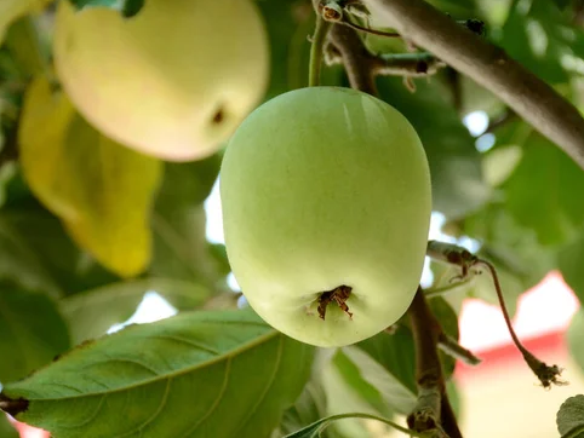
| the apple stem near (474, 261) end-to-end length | 0.06 m. |
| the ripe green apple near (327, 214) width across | 0.06 m. |
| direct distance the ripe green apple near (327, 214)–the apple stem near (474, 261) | 0.10 m. |
